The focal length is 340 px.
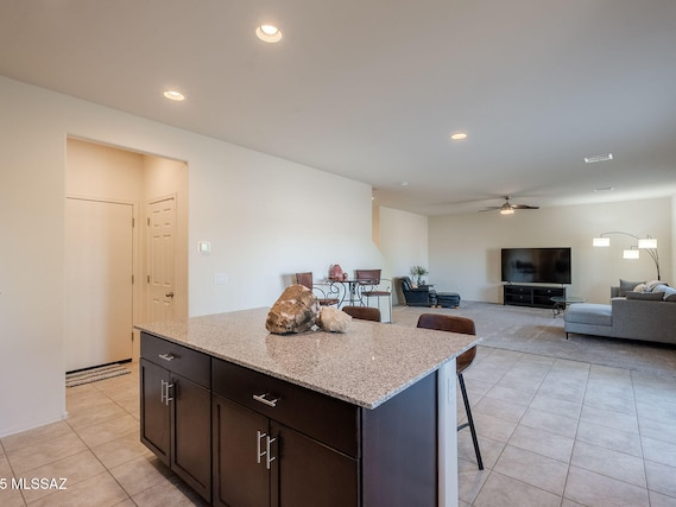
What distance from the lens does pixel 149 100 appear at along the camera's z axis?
301 centimetres

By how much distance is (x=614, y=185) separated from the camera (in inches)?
247

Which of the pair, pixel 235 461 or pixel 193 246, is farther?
pixel 193 246

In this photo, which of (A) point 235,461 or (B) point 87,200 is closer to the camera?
(A) point 235,461

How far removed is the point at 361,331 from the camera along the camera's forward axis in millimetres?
2088

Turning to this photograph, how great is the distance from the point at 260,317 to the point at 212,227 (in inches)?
69.2

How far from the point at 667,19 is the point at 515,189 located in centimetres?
490

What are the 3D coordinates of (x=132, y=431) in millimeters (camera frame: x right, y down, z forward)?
(-1632, 1415, 2713)

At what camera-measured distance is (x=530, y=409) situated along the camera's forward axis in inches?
118

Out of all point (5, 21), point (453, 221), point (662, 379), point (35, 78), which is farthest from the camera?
point (453, 221)

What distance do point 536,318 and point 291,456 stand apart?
746 cm

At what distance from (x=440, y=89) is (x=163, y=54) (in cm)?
207

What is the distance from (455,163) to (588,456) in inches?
145

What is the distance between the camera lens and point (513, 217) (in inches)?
378

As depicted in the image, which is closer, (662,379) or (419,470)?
(419,470)

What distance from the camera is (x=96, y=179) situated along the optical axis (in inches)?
166

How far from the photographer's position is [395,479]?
1.25 meters

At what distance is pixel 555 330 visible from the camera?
238 inches

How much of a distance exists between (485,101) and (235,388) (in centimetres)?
296

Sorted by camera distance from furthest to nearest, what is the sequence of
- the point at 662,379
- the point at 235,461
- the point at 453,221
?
the point at 453,221 > the point at 662,379 > the point at 235,461

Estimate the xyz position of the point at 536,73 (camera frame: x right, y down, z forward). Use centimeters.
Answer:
(147, -133, 247)

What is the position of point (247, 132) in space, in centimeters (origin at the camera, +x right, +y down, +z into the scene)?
(-99, -134, 374)

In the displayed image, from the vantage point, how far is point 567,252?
8.58 metres
